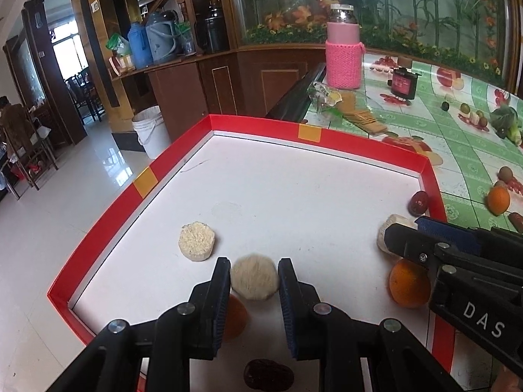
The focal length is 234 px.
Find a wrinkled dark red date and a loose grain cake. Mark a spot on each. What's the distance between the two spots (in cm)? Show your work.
Wrinkled dark red date: pixel (268, 374), depth ≈ 9.6 cm
Loose grain cake: pixel (196, 242), depth ≈ 15.6 cm
Offset in the image plane ≈ 7.6 cm
Depth offset = 15.6 - 9.6 = 6.0 cm
Distance = √(offset in the image plane² + depth offset²) = √(7.6² + 6.0²) = 9.7 cm
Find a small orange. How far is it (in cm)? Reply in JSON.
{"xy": [236, 321], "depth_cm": 11.6}
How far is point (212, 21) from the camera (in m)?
1.019
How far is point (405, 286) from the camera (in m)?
0.114
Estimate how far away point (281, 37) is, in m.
1.078
